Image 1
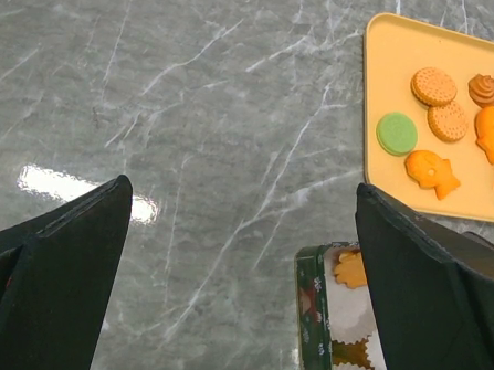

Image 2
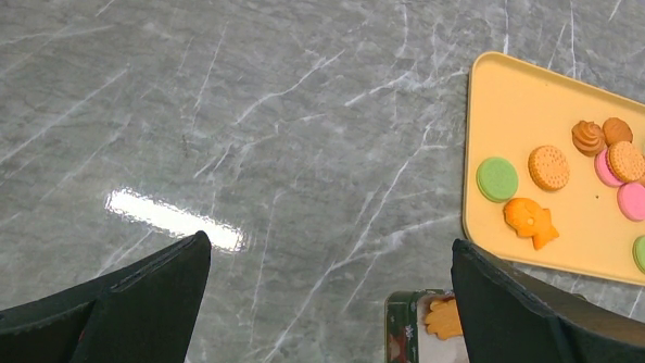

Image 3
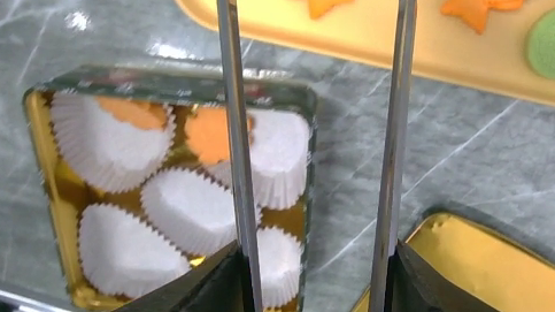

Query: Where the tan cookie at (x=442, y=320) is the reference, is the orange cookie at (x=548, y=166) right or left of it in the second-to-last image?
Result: right
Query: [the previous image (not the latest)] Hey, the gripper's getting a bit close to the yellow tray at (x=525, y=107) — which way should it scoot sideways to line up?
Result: right
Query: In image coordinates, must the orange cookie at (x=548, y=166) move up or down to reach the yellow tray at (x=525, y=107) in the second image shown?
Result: up
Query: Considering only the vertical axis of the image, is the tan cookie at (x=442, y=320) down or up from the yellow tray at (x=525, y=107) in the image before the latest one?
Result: down
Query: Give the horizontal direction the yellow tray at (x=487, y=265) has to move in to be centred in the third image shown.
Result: left
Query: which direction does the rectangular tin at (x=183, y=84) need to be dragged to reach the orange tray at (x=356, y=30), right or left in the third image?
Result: right
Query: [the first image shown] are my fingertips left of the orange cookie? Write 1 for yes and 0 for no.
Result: 1
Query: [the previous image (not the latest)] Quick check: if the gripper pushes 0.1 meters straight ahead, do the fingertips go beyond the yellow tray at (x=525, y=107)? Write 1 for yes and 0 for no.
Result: 0
